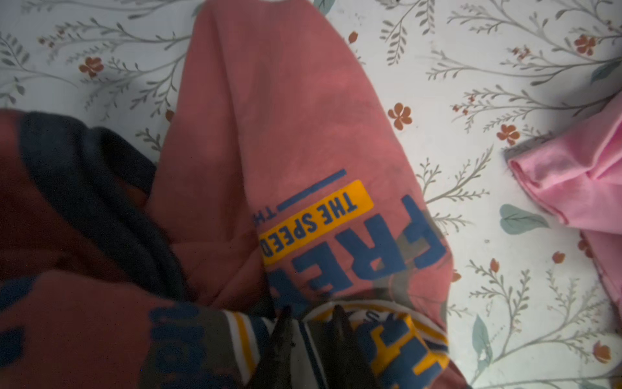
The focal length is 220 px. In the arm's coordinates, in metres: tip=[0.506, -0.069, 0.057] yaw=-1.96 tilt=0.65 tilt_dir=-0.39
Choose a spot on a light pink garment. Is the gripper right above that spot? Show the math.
Light pink garment: at (569, 173)
Going straight down, the gripper lands at: (309, 320)
Offset right in the image ≈ 0.154 m
Offset up in the image ≈ 0.065 m
Image right, in the arm's axes = (cos(yaw), sin(yaw)) = (cos(-1.96), sin(-1.96)) = (-0.379, -0.925)
Image up, in the arm's axes = (-sin(yaw), cos(yaw)) = (0.925, -0.379)
Move = offset right · image right + offset up · image up = 0.154 · (-0.379, -0.925) + 0.065 · (0.925, -0.379) = (0.002, -0.167) m
Goal = tip + move = (0.506, -0.069) + (0.002, -0.167) = (0.508, -0.236) m
Distance to move = √(0.002² + (-0.167)²) = 0.167 m
Lined up (within 0.02 m)? 0.167 ≥ 0.02, so no
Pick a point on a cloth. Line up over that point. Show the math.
Cloth: at (286, 193)
Going straight down, the gripper lands at: (309, 320)
Offset right in the image ≈ -0.009 m
Offset up in the image ≈ 0.048 m
Image right, in the arm's axes = (cos(yaw), sin(yaw)) = (cos(-1.96), sin(-1.96)) = (-0.379, -0.925)
Image up, in the arm's axes = (-sin(yaw), cos(yaw)) = (0.925, -0.379)
Move = offset right · image right + offset up · image up = -0.009 · (-0.379, -0.925) + 0.048 · (0.925, -0.379) = (0.048, -0.010) m
Goal = tip + move = (0.506, -0.069) + (0.048, -0.010) = (0.554, -0.079) m
Distance to move = √(0.048² + (-0.010)²) = 0.049 m
Already lined up (within 0.02 m)? 0.049 ≥ 0.02, so no
